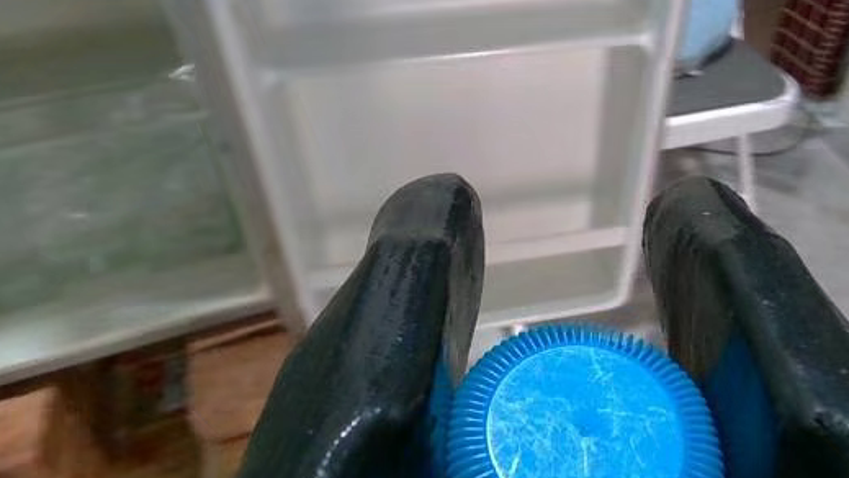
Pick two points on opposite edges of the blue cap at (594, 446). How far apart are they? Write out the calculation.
True size ≈ 2.7 cm
Edges: (449, 446), (718, 446)
Apparent size = 718 - 449 = 269 px
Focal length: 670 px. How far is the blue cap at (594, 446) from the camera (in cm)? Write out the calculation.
Distance from the camera = focal length · true size / apparent size = 670 · 2.7 / 269 = 6.7 cm
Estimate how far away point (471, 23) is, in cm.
57.0
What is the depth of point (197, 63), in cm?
54.6
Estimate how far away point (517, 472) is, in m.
0.063
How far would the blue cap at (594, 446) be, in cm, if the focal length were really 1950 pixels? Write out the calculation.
Distance from the camera = focal length · true size / apparent size = 1950 · 2.7 / 269 = 19.6 cm
